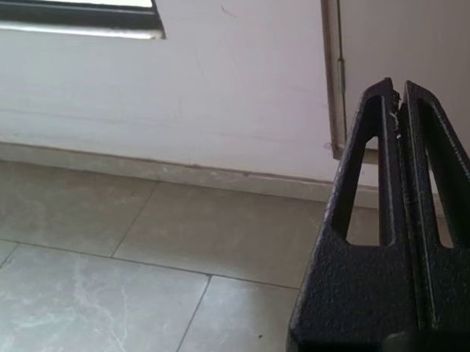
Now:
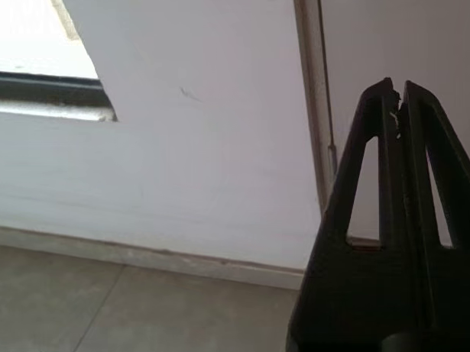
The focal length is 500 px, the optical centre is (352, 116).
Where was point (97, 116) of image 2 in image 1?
[148, 35]
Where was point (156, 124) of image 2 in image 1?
[198, 41]
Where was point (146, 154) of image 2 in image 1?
[187, 70]
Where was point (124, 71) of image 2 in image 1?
out of view
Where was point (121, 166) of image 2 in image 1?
[164, 82]
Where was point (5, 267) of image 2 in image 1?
[56, 182]
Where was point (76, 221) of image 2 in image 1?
[120, 139]
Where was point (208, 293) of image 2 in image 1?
[231, 202]
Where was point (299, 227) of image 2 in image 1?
[311, 137]
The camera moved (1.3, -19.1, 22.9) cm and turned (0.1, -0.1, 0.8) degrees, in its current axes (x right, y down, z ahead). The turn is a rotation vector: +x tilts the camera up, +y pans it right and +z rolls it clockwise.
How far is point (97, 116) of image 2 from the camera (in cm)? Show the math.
Same point in image 1: (148, 35)
Lens distortion: small
Without the rotation = (148, 35) rotated by (-0.1, 0.1, -0.8) degrees = (148, 39)
Shift in y = 39 - 116 = -77 px
Pixels from centre = 39 - 116 = -77 px
Depth = (focal length × move down - pixels from centre × move ahead) / shift = (500 × (-19.1) - (-77) × 22.9) / (-77) = (-9550 - (-1763.3)) / (-77) = -7786.7 / (-77) = 101.1 cm
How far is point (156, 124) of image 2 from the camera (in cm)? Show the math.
Same point in image 1: (198, 41)
Lens distortion: small
Without the rotation = (198, 41) rotated by (-0.1, 0.1, -0.8) degrees = (198, 44)
Shift in y = 44 - 124 = -80 px
Pixels from centre = 44 - 116 = -72 px
Depth = (focal length × move down - pixels from centre × move ahead) / shift = (500 × (-19.1) - (-72) × 22.9) / (-80) = (-9550 - (-1648.8)) / (-80) = -7901.2 / (-80) = 98.8 cm
